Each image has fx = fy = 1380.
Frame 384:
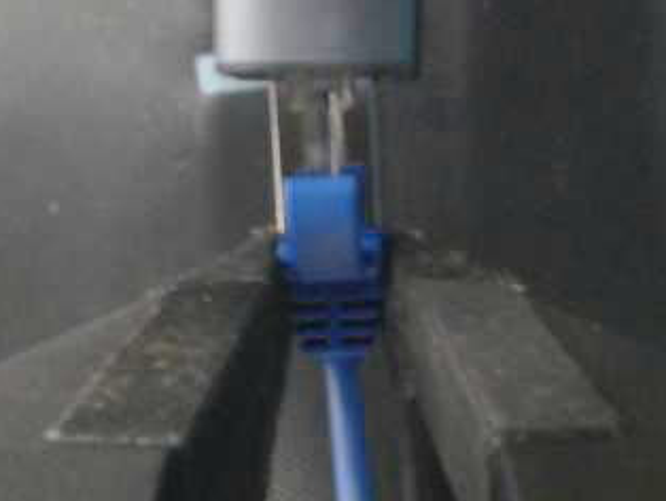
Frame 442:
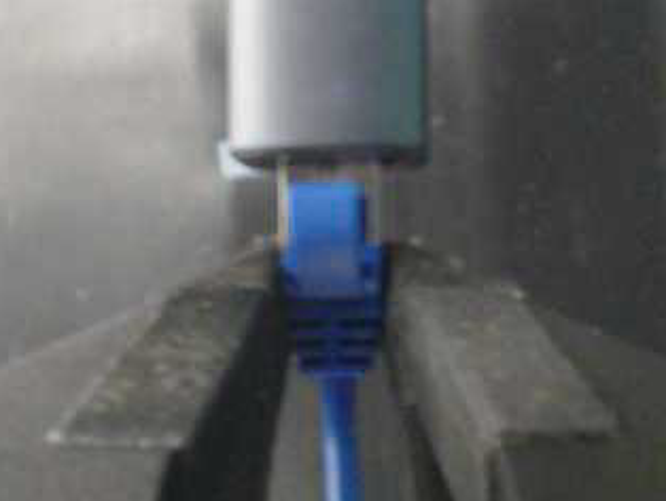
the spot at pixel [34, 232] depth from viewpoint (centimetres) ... 23.6
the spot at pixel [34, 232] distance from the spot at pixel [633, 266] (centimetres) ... 10.0
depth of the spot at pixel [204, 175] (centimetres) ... 23.4
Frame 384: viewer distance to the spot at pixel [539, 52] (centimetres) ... 21.5
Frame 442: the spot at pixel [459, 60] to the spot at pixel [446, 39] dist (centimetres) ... 0.4
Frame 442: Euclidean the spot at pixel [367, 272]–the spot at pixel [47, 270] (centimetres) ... 9.5
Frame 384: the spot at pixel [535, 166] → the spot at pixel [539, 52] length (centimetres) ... 1.8
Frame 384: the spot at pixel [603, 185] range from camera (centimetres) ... 21.2
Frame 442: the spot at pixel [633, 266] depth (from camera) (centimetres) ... 22.1
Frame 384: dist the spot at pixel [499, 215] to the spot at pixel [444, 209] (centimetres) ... 0.9
